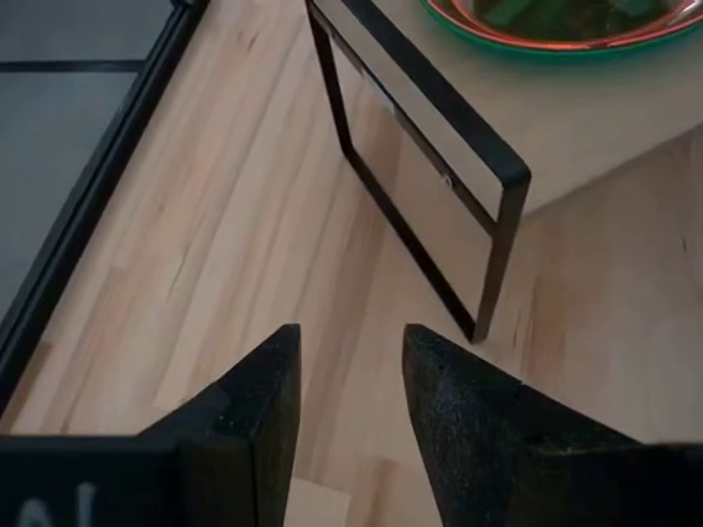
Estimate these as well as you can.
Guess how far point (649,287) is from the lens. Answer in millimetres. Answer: 323
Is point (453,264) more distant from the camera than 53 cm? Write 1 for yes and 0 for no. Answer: 0
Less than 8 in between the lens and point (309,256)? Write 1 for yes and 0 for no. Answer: 0
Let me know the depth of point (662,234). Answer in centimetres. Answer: 33.8
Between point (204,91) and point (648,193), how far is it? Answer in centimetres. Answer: 41.7
